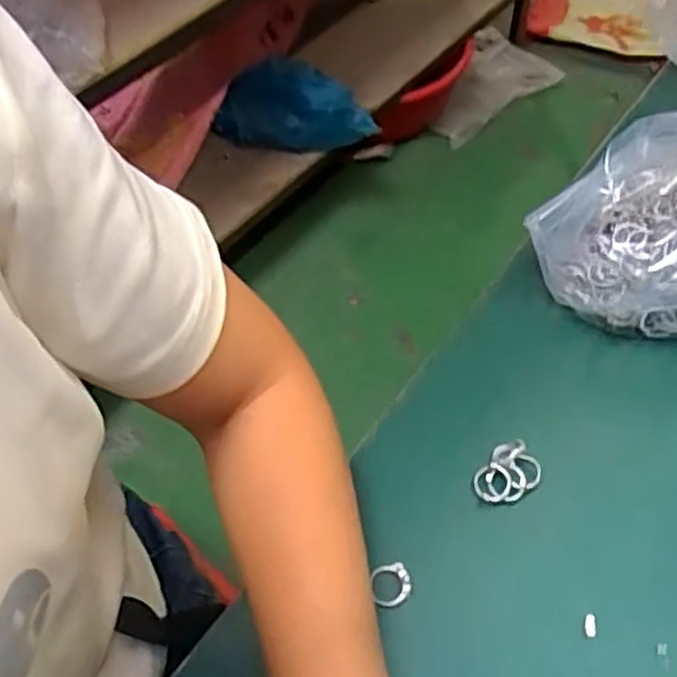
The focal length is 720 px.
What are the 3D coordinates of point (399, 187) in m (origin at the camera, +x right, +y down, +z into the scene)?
(0.122, -0.303, 1.451)

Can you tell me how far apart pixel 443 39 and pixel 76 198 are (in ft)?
4.94

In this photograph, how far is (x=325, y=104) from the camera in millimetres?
1191

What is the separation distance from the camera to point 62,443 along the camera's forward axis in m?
0.26

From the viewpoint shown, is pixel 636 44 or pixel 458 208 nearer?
pixel 458 208

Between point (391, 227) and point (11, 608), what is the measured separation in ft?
3.98

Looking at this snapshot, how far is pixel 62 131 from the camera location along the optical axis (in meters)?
0.24

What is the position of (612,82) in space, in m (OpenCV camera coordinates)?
(0.623, -0.581, 1.640)

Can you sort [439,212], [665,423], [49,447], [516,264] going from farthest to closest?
[439,212] > [516,264] > [665,423] > [49,447]

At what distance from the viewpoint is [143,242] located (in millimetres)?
272

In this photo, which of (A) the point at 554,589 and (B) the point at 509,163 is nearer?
(A) the point at 554,589

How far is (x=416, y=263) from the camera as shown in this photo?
1316 mm

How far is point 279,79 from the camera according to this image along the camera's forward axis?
1.21 meters

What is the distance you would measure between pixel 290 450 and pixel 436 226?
1.05 m

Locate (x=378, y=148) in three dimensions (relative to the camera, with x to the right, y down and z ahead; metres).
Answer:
(0.083, -0.396, 1.507)

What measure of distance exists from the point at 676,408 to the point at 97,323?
1.139ft

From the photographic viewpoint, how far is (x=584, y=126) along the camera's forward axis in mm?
1487

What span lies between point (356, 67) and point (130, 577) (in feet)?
4.85

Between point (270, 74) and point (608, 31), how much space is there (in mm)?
861

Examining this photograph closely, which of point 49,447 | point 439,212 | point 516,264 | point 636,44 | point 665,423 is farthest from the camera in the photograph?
point 636,44

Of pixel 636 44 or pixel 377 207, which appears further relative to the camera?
pixel 636 44

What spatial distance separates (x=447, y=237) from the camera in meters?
1.32

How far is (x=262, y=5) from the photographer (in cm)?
129.8
